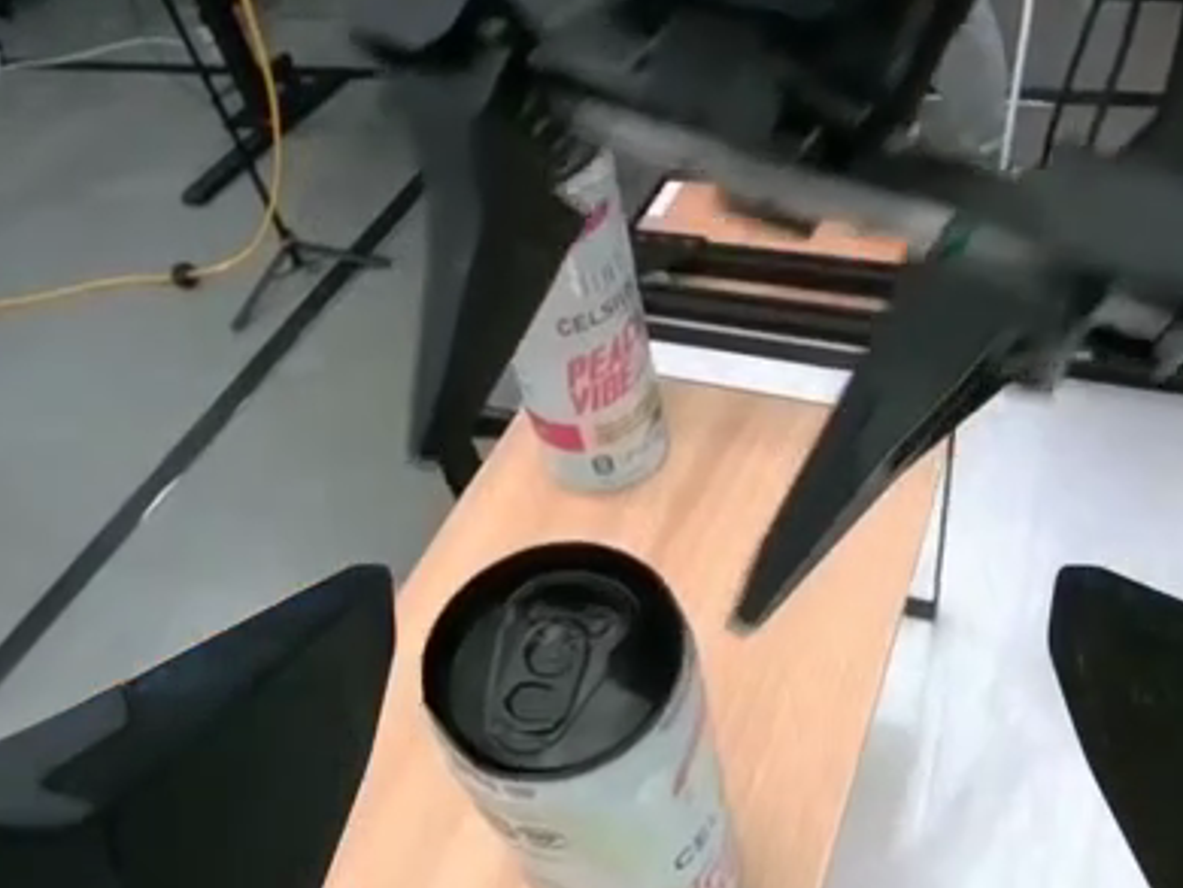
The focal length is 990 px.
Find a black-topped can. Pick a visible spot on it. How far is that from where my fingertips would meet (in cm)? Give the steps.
Where the fingertips would meet: at (715, 605), depth ≈ 11.0 cm
Black-topped can: at (559, 665), depth ≈ 20.3 cm
Forward = object depth - fingertip depth = 20.3 - 11.0 = 9.3 cm
Right of the fingertips ≈ -2.4 cm
Down from the fingertips ≈ 2.9 cm
Total distance = sqrt(forward^2 + right^2 + down^2) = sqrt(9.3^2 + (-2.4)^2 + 2.9^2) = 10.0 cm
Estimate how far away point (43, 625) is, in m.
1.77
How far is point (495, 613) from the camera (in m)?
0.21
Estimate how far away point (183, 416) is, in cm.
211.3
